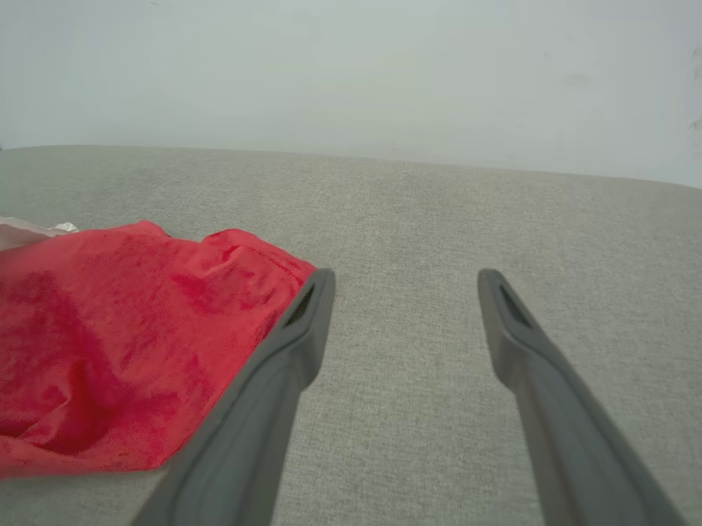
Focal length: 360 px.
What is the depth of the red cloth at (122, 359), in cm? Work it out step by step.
Real size ≈ 14.0 cm
Endpoints: (114, 228), (130, 469)
Apparent size = √((130 - 114)² + (469 - 228)²) = 242 px
Depth = focal length × real size / apparent size = 360 × 14.0 / 242 = 20.8 cm
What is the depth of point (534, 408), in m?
0.070
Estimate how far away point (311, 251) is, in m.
0.294
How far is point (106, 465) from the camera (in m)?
0.171
